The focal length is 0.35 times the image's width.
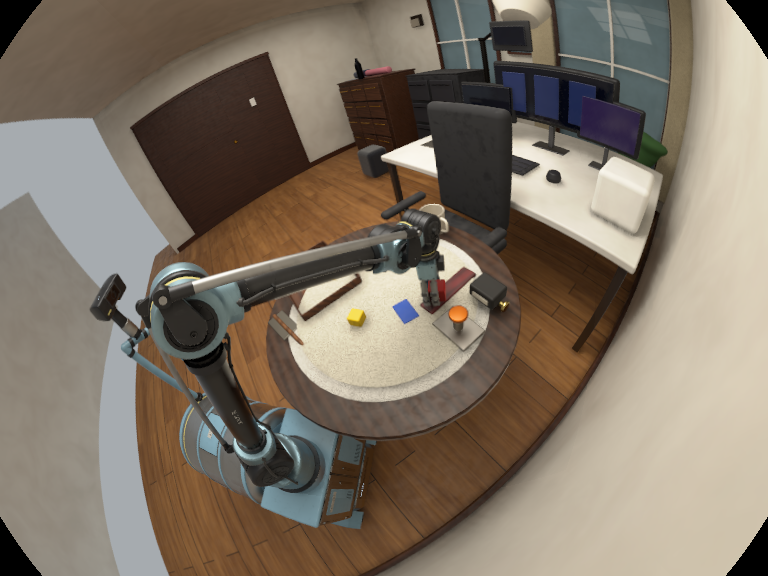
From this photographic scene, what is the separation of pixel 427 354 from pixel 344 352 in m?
0.24

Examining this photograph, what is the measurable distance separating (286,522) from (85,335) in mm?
3912

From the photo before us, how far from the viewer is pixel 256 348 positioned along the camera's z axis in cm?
189.4

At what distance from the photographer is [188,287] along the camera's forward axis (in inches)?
9.61

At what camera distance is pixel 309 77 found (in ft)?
10.98

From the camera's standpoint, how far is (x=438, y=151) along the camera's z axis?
122.1 cm

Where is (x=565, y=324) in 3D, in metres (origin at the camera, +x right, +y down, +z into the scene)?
(1.162, 0.234, 1.444)

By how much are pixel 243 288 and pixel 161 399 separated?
2506mm

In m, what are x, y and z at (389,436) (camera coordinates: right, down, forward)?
(0.014, 0.367, 0.597)

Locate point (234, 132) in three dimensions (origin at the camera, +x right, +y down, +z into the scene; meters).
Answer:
(-2.274, -2.365, 3.181)

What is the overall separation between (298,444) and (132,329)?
0.69 meters

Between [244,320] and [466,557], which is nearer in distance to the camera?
[466,557]

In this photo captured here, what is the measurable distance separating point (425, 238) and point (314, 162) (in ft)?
14.52

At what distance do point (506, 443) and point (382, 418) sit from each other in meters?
0.91

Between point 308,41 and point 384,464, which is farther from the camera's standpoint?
point 308,41

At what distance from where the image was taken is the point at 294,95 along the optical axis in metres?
3.41

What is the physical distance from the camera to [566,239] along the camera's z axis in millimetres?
1904

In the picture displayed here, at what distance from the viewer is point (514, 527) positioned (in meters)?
0.37

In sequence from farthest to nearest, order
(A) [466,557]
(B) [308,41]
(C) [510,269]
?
(B) [308,41] > (C) [510,269] > (A) [466,557]

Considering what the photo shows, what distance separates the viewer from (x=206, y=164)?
125.16 inches

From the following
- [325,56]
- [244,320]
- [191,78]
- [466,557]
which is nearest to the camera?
[466,557]

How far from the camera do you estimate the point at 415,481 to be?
109.7 cm
